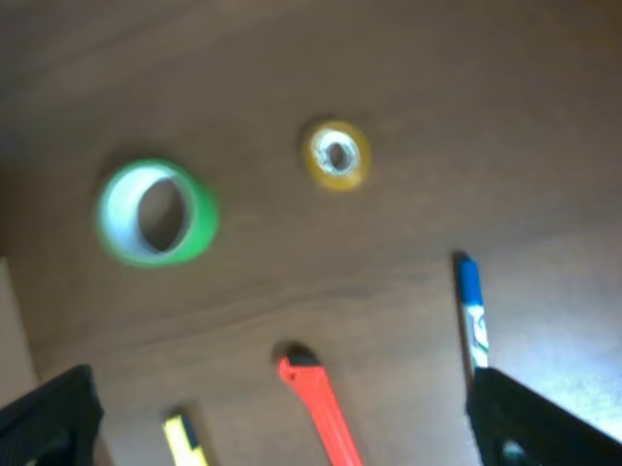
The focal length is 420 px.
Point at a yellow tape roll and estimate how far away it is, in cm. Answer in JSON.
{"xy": [337, 149], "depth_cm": 37.4}
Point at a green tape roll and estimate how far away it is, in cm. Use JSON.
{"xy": [141, 174], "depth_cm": 37.0}
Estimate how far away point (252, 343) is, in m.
0.391
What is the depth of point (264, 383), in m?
0.388
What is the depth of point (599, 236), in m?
0.348
